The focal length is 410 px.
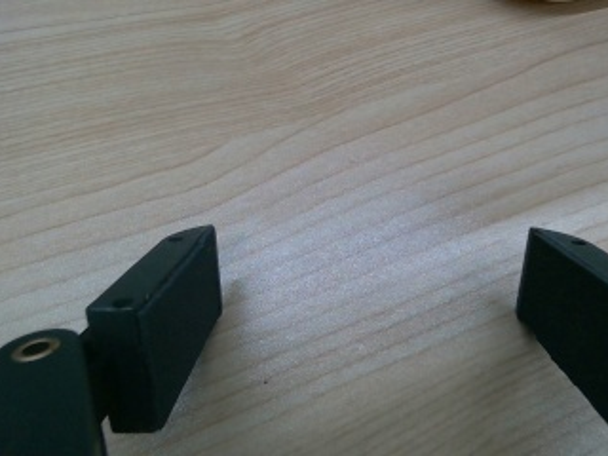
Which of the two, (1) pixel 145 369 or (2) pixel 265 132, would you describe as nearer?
(1) pixel 145 369

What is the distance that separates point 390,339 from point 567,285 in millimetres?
44

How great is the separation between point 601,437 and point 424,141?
9.0cm

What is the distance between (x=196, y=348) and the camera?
0.083 meters

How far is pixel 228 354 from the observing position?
10.2 centimetres

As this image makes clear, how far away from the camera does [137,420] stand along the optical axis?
6.8 centimetres

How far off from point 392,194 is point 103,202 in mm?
85

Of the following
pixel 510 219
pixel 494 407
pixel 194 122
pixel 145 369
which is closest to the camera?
pixel 145 369

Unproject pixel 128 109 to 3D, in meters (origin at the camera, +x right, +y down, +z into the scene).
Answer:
(-0.059, -0.040, 0.142)

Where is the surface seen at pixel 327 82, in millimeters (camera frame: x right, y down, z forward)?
(9, -51, 144)

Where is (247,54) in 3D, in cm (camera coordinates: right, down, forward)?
(-2.0, -6.4, 15.3)

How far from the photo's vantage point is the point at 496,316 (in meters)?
0.102

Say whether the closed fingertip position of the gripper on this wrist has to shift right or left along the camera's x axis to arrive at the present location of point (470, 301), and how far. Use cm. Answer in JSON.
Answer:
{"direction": "right", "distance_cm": 2.6}

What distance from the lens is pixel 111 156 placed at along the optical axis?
13.3cm

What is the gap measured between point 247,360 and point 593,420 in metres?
0.081

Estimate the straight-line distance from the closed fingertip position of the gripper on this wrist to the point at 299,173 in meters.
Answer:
0.033

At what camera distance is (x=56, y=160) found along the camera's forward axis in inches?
5.25

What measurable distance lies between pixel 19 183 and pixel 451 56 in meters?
0.149

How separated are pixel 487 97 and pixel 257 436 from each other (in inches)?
4.93

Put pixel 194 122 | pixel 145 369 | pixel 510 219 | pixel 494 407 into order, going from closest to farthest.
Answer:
pixel 145 369 → pixel 494 407 → pixel 510 219 → pixel 194 122

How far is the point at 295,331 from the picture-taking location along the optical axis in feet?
0.341

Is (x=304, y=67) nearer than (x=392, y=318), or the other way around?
(x=392, y=318)

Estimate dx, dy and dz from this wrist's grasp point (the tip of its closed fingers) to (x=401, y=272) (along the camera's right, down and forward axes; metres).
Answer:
(0.009, 0.004, -0.003)

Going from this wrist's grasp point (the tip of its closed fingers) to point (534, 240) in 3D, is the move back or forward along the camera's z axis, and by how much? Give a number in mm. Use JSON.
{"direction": "back", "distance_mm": 33}

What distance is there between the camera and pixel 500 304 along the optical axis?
10.3 cm

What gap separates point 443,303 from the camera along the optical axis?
10.5cm

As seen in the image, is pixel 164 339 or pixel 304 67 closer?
pixel 164 339
